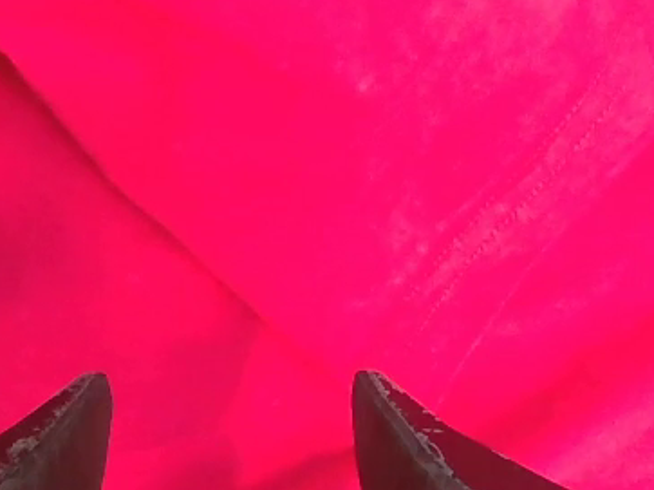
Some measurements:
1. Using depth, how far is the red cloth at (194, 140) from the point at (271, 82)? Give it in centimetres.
2.4
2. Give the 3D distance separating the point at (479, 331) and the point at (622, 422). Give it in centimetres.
5.5
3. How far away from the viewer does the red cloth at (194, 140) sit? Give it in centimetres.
17.3
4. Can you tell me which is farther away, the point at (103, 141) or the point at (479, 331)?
point at (479, 331)
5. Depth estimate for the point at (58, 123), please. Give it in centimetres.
16.4
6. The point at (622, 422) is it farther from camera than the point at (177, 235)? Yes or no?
yes
